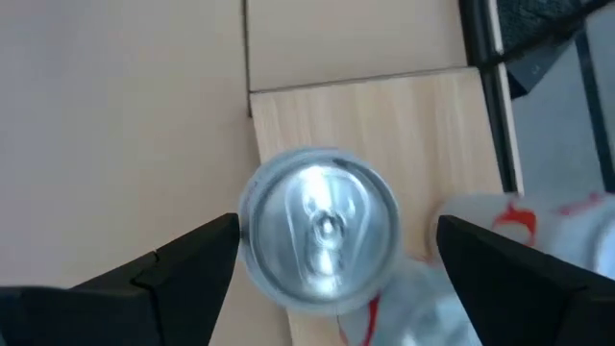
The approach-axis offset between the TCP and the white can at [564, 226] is 2.5 cm.
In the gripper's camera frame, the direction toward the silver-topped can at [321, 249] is down.
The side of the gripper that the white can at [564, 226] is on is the right.
